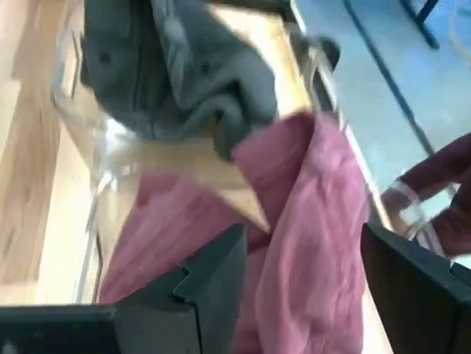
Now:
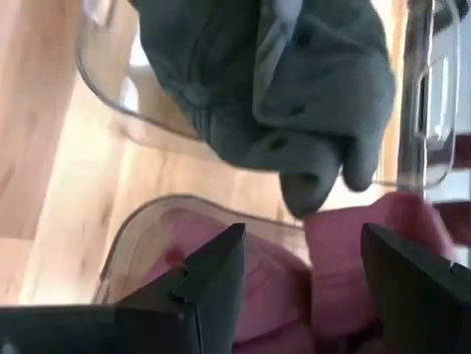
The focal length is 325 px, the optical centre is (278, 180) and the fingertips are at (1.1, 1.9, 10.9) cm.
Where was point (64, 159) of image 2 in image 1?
[55, 215]
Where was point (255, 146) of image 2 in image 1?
[185, 123]
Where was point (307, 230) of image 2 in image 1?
[236, 159]
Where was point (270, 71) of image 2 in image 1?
[180, 74]
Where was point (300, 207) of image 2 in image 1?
[228, 149]
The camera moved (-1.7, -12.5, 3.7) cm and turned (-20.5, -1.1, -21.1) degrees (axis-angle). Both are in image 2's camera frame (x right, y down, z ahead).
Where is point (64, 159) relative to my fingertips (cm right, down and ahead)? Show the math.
Same point in image 1: (55, 215)
Lens distortion: small
Without the rotation = (55, 215) rotated by (20.5, 1.1, 21.1) degrees = (73, 11)
Shift in y = 11 - 159 = -148 px
Pixels from centre = 11 - 180 = -169 px
Depth = (focal length * move down - pixels from centre * move ahead) / shift = (325 * (-12.5) - (-169) * 3.7) / (-148) = (-4062.5 - (-625.3)) / (-148) = -3437.2 / (-148) = 23.2 cm
Right of the camera: about -15.5 cm
Down from the camera: about -1.6 cm
Offset = (right, down, depth) - fingertips = (-15.5, -1.6, 23.2) - (1.1, 1.9, 10.9) = (-16.6, -3.5, 12.3) cm
If I closed now, would that point be between the fingertips? no
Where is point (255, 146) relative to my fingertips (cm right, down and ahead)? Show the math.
Same point in image 1: (185, 123)
Lens distortion: small
Without the rotation = (185, 123) rotated by (20.5, 1.1, 21.1) degrees = (232, -43)
Shift in y = -43 - 146 = -189 px
Pixels from centre = -43 - 180 = -223 px
Depth = (focal length * move down - pixels from centre * move ahead) / shift = (325 * (-12.5) - (-223) * 3.7) / (-189) = (-4062.5 - (-825.1)) / (-189) = -3237.4 / (-189) = 17.1 cm
Right of the camera = (x - centre x) * depth / focal length = (255 - 278) * 17.1 / 325 = -1.2 cm
Down from the camera = (y - centre y) * depth / focal length = (146 - 180) * 17.1 / 325 = -1.8 cm
Offset = (right, down, depth) - fingertips = (-1.2, -1.8, 17.1) - (1.1, 1.9, 10.9) = (-2.3, -3.7, 6.2) cm
If I closed now, would that point be between the fingertips? no
